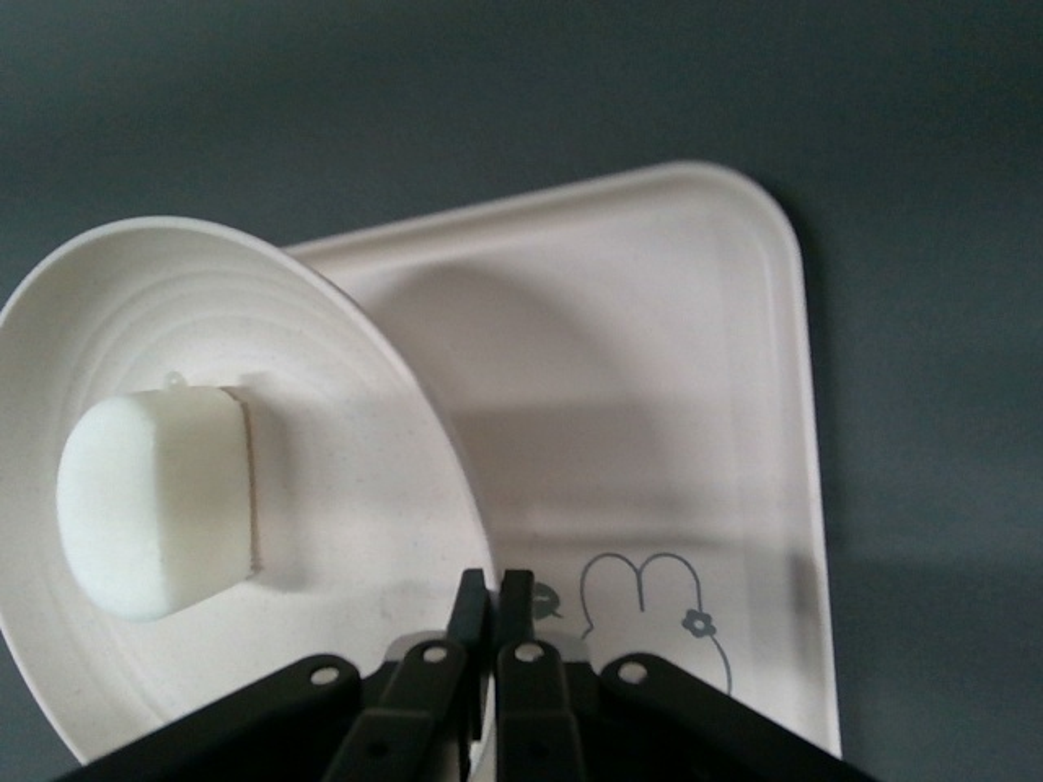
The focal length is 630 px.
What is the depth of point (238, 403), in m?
0.187
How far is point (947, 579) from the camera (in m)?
0.183
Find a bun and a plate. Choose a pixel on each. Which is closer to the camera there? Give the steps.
Bun: pixel (155, 497), depth ≈ 16.1 cm
Plate: pixel (326, 489), depth ≈ 18.7 cm
Compare the depths: 16.1 < 18.7
Answer: bun
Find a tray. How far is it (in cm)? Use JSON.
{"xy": [685, 375], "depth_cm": 20.1}
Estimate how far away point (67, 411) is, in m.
0.199
